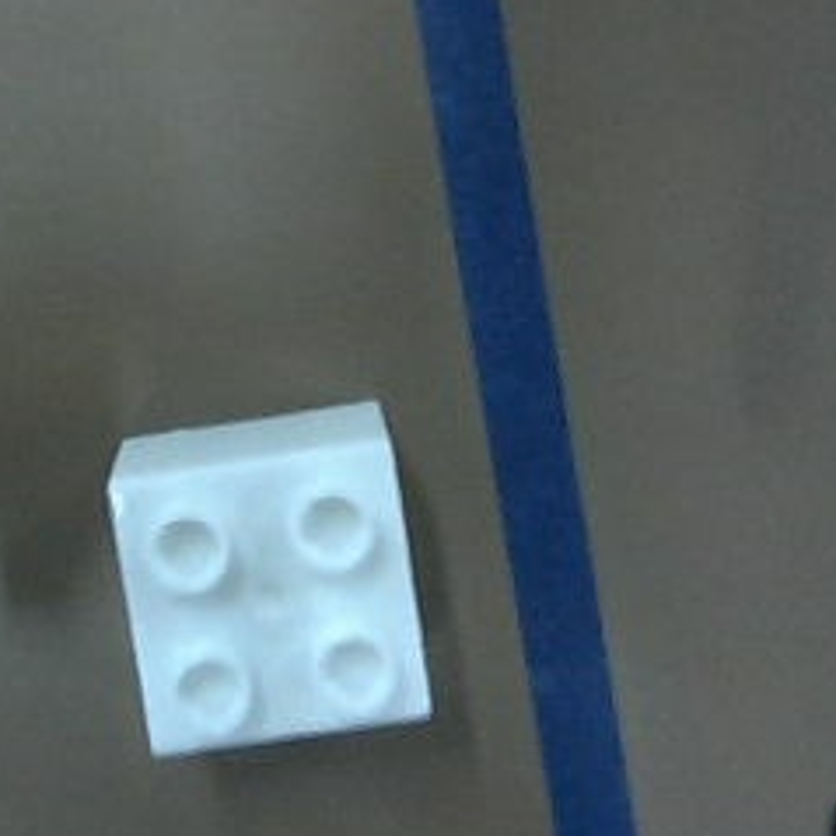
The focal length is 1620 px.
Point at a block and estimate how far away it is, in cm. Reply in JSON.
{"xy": [257, 533], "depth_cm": 18.0}
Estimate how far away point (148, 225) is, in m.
0.193
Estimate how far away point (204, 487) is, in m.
0.179
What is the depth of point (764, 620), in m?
0.197
